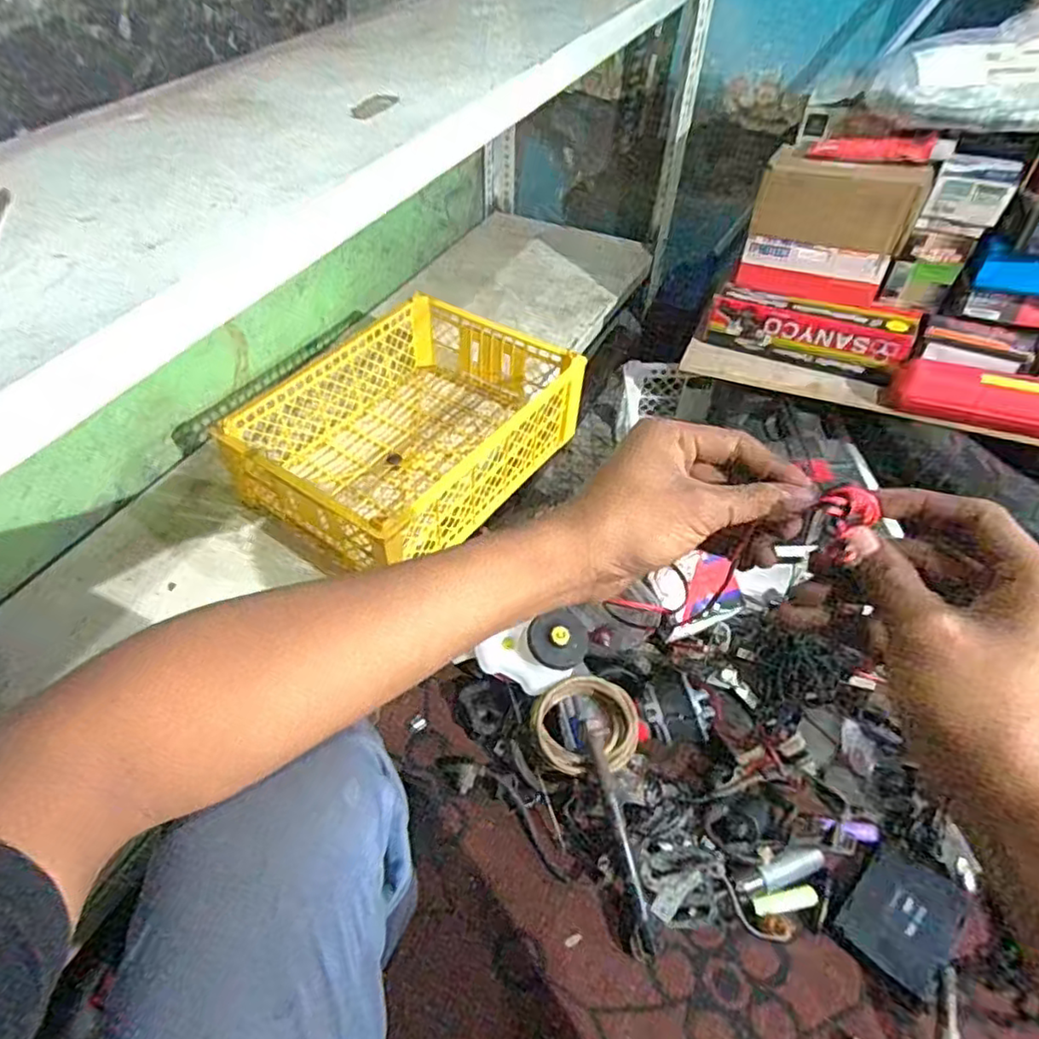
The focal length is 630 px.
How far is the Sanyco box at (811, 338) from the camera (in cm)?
92.9
